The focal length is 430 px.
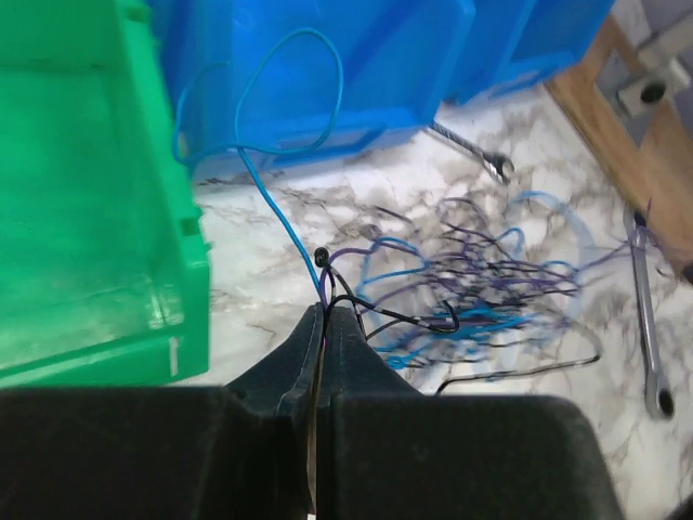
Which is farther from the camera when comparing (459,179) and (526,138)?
(526,138)

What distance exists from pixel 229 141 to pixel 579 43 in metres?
0.352

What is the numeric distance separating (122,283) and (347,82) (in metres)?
0.206

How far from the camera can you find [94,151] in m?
0.217

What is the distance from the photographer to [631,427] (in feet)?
1.323

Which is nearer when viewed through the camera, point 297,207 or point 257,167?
point 257,167

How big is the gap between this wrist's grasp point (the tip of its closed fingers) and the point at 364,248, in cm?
14.8

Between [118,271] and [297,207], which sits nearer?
[118,271]

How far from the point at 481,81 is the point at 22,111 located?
0.292 m

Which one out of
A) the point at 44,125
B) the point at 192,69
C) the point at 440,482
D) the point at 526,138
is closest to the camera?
the point at 440,482

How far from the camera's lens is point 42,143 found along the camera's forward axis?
20.6cm

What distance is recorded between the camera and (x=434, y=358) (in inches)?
11.91

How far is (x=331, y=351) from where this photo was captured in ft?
0.328

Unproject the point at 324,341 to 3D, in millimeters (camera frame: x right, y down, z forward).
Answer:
(-6, 20, 109)

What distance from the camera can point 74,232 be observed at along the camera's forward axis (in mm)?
205

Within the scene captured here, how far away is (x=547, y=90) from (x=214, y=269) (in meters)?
0.415

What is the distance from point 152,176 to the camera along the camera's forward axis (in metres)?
0.167

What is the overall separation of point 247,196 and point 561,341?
0.986 ft

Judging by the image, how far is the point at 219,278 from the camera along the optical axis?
0.782 ft

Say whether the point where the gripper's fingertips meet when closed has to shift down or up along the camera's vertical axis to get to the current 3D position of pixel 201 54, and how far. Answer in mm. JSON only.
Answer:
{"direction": "up", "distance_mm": 99}

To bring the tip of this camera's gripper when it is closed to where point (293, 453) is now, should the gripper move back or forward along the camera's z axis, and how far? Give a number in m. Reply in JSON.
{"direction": "back", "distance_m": 0.094}

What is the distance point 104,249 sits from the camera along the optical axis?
0.210 meters

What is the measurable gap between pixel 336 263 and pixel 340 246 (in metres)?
0.013

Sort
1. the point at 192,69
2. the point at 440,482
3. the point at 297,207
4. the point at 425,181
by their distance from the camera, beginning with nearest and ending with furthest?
the point at 440,482, the point at 192,69, the point at 297,207, the point at 425,181

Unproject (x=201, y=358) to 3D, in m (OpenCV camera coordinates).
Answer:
(-0.065, 0.041, 0.186)

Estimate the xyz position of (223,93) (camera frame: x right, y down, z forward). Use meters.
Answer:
(-0.053, -0.072, 0.177)

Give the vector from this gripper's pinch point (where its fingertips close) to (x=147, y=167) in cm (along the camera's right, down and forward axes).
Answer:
(-7.5, -5.8, 2.1)
